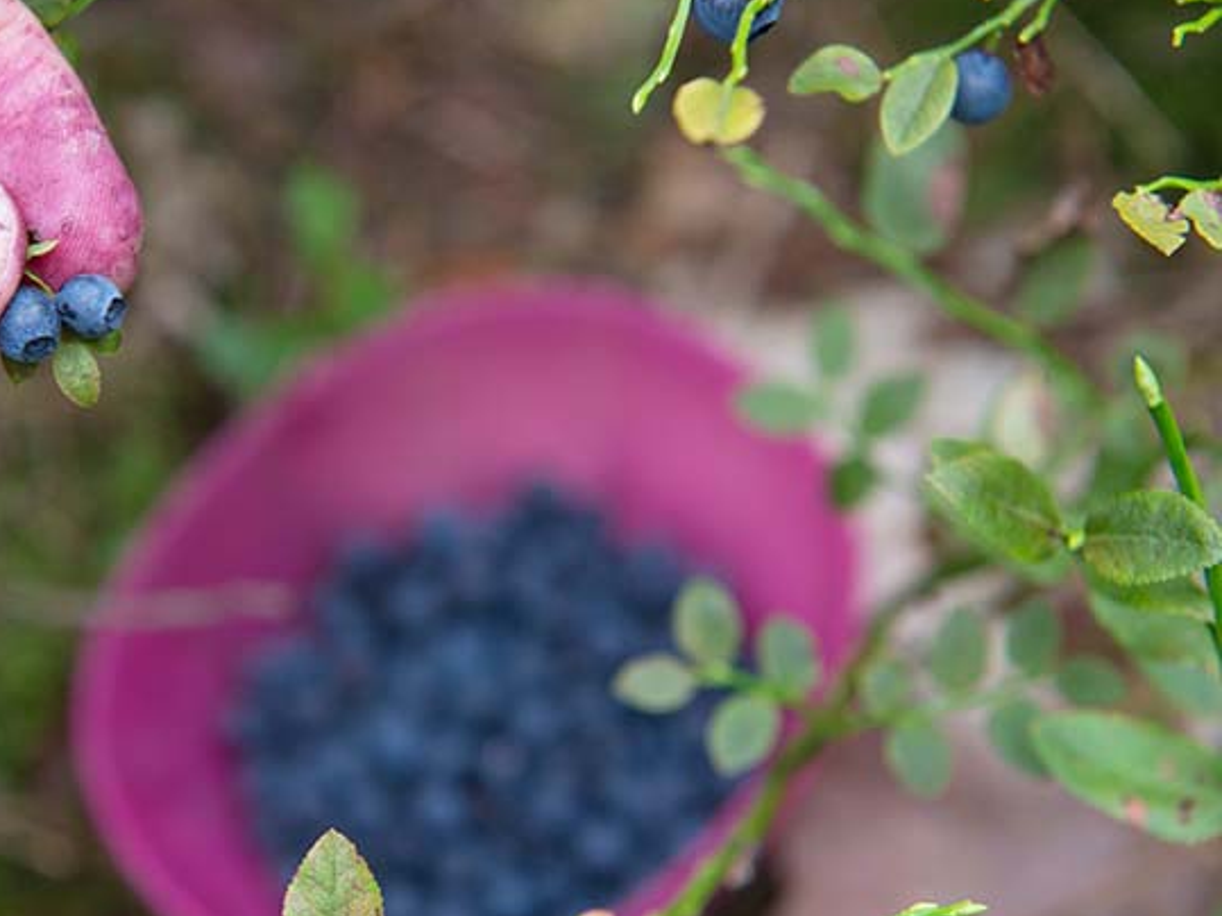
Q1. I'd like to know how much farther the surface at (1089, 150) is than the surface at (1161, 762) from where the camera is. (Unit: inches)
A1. approx. 8 inches

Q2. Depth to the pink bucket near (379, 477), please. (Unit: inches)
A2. approx. 23 inches

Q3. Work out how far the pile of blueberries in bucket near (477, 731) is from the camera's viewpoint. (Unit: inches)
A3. approx. 22 inches

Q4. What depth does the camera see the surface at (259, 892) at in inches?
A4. approx. 22 inches

